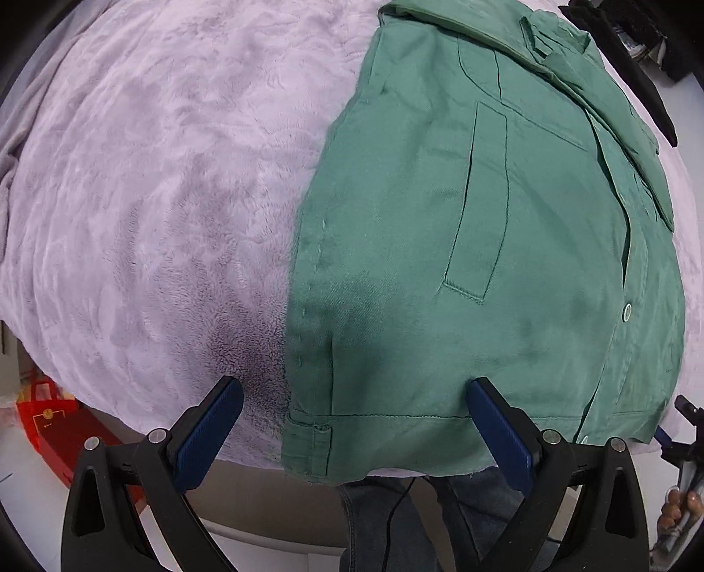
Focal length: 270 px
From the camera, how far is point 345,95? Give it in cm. 12.2
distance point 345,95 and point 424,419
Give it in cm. 17.1
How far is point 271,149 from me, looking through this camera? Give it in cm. 11.3
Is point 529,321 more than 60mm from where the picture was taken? Yes
